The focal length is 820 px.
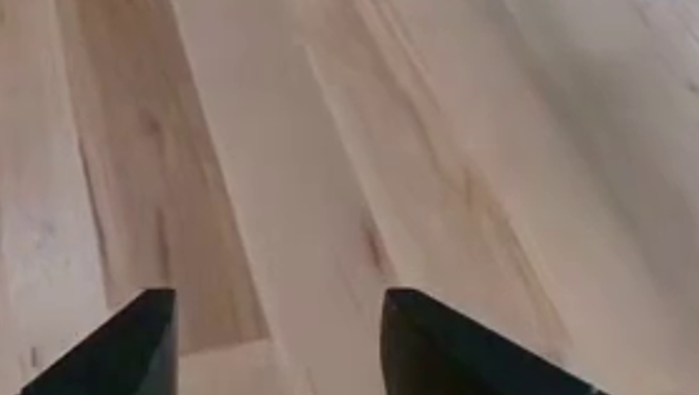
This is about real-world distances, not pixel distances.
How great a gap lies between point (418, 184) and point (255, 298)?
7.2 centimetres

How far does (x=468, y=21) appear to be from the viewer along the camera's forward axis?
33.7cm

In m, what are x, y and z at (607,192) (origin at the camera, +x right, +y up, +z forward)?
(0.086, 0.002, 0.298)

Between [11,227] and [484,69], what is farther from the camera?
[484,69]

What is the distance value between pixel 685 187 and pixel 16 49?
0.788 ft

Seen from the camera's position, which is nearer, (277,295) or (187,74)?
(277,295)

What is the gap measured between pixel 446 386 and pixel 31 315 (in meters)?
0.172

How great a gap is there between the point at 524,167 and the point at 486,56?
0.054m

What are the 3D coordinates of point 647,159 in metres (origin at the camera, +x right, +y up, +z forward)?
(0.103, 0.013, 0.310)

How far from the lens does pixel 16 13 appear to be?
29.2 cm

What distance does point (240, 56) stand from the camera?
30.2 cm

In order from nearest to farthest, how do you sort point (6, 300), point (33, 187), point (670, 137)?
point (6, 300)
point (33, 187)
point (670, 137)

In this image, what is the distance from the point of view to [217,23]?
0.310 metres

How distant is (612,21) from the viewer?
35.3cm

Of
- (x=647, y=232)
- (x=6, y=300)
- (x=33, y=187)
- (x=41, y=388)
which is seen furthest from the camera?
(x=647, y=232)

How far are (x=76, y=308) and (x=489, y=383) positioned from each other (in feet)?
0.578

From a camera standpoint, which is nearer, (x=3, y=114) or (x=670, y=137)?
(x=3, y=114)

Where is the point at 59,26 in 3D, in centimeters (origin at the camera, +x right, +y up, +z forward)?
(-10.8, 6.4, 29.3)

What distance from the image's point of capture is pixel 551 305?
0.265 m

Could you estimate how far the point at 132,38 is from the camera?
0.974 feet

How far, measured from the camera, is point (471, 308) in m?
0.258

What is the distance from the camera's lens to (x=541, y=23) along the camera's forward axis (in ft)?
1.129

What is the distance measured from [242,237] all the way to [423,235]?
0.058 meters
